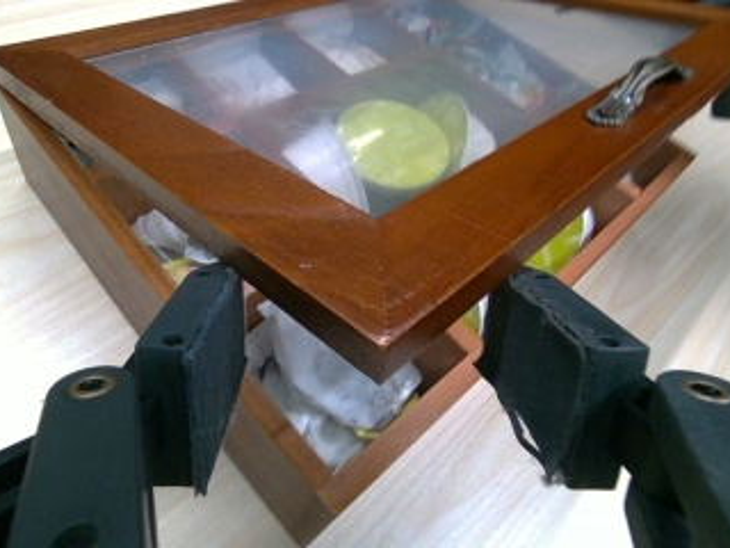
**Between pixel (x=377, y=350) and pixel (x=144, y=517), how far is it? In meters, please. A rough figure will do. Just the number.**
0.04

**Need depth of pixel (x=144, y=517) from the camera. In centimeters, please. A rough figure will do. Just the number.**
5

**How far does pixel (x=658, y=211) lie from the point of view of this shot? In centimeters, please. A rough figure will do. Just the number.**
32

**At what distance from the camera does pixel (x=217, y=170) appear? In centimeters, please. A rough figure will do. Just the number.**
11

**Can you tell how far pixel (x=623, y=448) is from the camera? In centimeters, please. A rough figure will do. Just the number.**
7

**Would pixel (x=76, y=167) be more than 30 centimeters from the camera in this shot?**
No.

